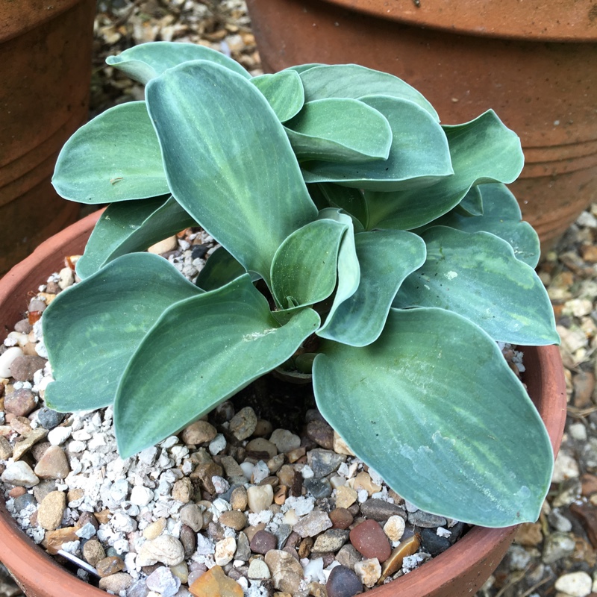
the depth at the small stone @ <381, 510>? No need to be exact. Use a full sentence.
In this image, the depth of the small stone @ <381, 510> is roughly 14 in.

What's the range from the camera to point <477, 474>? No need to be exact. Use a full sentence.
The estimated depth of point <477, 474> from the camera is 12 in.

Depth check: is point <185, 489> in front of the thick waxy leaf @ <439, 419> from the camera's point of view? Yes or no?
No.

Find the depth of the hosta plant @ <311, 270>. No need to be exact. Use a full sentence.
The picture puts the hosta plant @ <311, 270> at a depth of 13 in.

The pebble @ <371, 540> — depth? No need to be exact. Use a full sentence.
By my estimate, the pebble @ <371, 540> is 13 in from the camera.

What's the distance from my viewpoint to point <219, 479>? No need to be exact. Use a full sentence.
Point <219, 479> sits 14 in from the camera.

